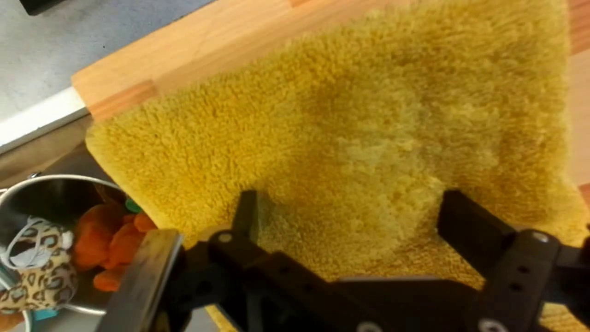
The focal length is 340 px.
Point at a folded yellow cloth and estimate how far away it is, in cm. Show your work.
Location: (299, 124)
Edges: (112, 179), (567, 132)
Apparent size = √((567 - 112)² + (179 - 132)²) = 457 px
Real size ≈ 19.0 cm
Depth = focal length × real size / apparent size = 340 × 19.0 / 457 = 14.1 cm
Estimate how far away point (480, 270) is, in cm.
13.0
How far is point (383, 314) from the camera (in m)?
0.082
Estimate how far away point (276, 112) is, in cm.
14.0
